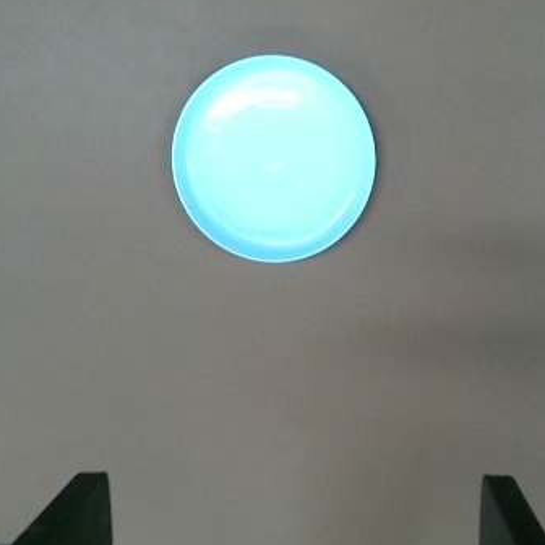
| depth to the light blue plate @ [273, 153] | 58.2 cm |
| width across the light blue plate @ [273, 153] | 18.5 cm |
